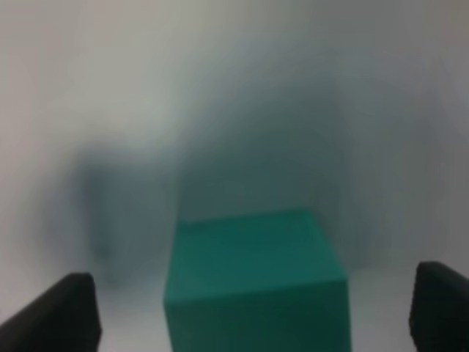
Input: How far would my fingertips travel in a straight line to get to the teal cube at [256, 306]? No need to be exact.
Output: 2 centimeters
